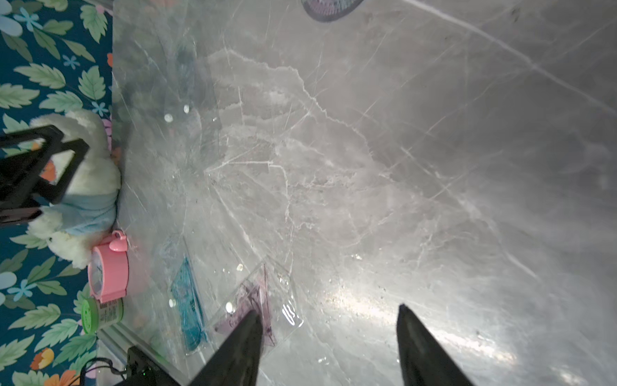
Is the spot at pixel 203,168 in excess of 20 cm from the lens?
Yep

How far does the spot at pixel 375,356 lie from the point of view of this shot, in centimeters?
Approx. 21 cm

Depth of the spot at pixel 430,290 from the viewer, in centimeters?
Approx. 19 cm

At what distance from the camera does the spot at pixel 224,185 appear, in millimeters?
Approx. 345 mm

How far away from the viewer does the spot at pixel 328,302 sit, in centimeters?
Approx. 24 cm

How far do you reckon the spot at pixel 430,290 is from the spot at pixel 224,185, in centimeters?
Approx. 28 cm

